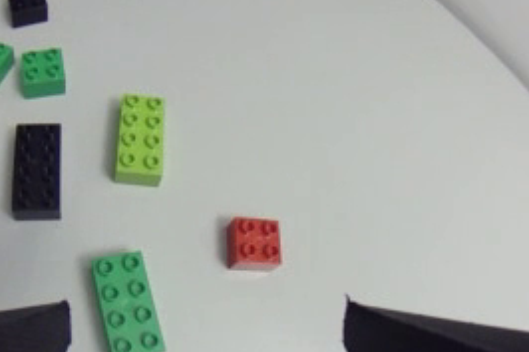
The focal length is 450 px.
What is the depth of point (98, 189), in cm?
30.1
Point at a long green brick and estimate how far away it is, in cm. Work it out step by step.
Position in the image: (126, 301)
Opposite edges: (98, 312), (152, 300)
Span in pixels = sqrt((152 - 98)^2 + (312 - 300)^2) = 55 px
Actual span: about 3.3 cm
Distance = focal length * actual span / span in pixels = 450 * 3.3 / 55 = 27.0 cm
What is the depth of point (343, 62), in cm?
42.1
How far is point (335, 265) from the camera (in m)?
0.33
